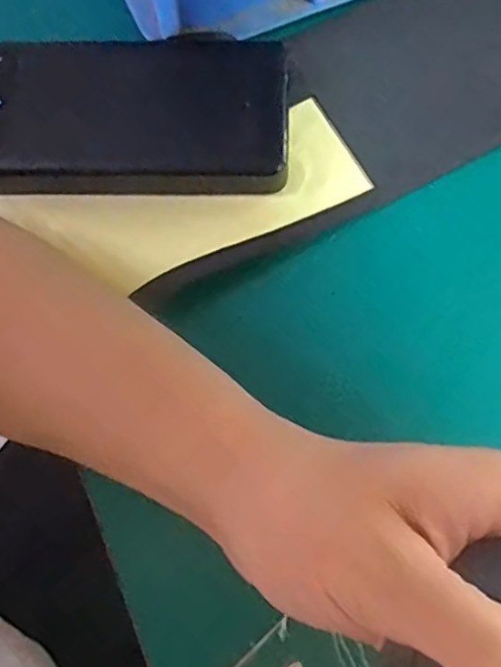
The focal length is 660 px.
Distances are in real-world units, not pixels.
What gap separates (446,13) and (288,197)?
0.130 metres

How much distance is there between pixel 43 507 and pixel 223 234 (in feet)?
0.883

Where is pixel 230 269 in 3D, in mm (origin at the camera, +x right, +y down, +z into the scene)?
(-8, -29, 295)

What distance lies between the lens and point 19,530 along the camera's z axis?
46.3cm

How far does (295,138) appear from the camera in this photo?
31.9 cm

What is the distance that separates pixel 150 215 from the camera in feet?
1.021

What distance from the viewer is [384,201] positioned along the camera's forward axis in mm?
309

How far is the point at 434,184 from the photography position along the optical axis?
1.014ft

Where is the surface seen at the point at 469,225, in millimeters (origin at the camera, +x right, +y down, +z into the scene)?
(101, -50, 302)

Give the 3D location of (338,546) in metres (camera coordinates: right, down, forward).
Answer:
(0.023, 0.054, 0.171)

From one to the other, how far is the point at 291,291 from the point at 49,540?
273 mm

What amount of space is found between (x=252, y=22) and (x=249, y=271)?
0.136 metres

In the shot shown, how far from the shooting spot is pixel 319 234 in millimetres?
304

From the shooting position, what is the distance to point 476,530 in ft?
0.576

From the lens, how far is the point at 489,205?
0.303 meters

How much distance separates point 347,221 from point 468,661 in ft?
0.663

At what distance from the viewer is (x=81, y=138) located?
30.4cm
